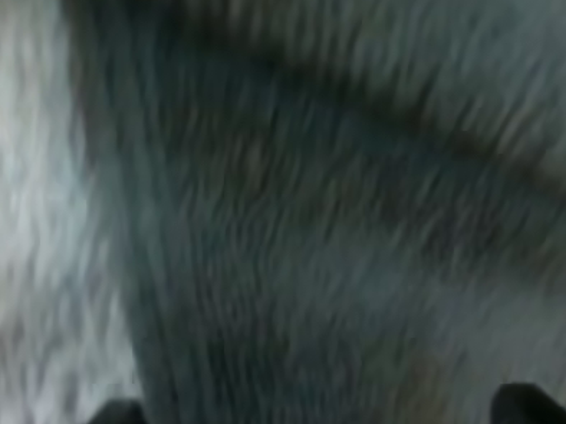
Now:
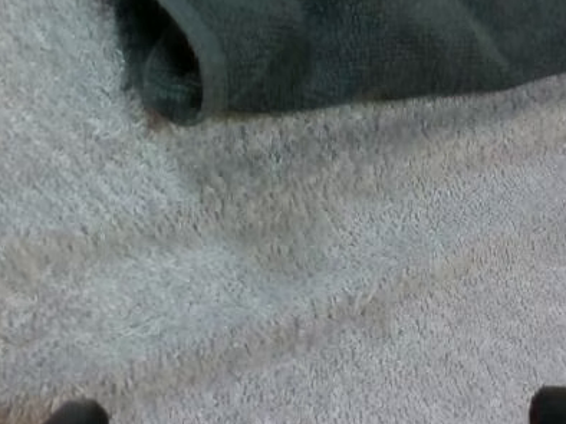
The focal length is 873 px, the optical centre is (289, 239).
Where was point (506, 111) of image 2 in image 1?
out of view
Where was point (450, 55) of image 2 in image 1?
out of view
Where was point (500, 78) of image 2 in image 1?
out of view
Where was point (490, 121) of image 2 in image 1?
out of view
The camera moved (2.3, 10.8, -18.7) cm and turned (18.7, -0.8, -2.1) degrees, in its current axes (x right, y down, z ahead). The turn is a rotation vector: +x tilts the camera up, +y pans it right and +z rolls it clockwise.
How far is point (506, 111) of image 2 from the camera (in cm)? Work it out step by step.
Match in image 1: out of view, so can't triangulate
Estimated depth: about 35.2 cm
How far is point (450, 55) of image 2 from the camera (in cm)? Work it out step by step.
Match in image 1: out of view, so can't triangulate
Estimated depth: about 34.0 cm
